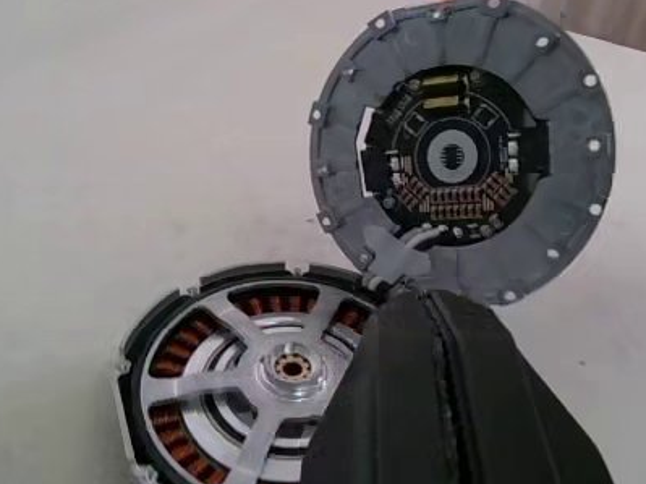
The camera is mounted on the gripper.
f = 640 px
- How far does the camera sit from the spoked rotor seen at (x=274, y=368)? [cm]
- 16.1cm.
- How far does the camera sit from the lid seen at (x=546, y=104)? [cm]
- 15.3cm.
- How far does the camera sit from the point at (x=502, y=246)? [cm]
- 16.5cm.
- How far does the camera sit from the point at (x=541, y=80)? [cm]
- 15.1cm.
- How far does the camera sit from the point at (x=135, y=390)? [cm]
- 15.9cm.
